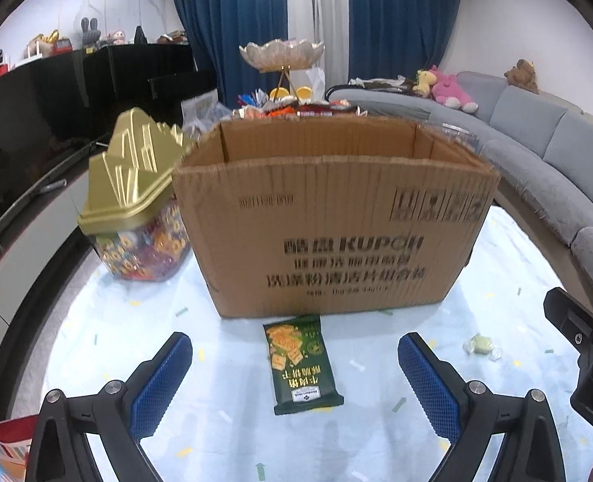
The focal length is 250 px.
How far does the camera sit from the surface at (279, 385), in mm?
about 165 millimeters

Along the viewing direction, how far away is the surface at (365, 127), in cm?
about 25.5 centimeters

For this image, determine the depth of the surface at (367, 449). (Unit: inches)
about 5.2 inches

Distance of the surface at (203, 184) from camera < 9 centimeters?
no

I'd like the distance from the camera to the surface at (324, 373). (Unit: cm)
about 17.5 centimeters

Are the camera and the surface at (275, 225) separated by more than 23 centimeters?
no

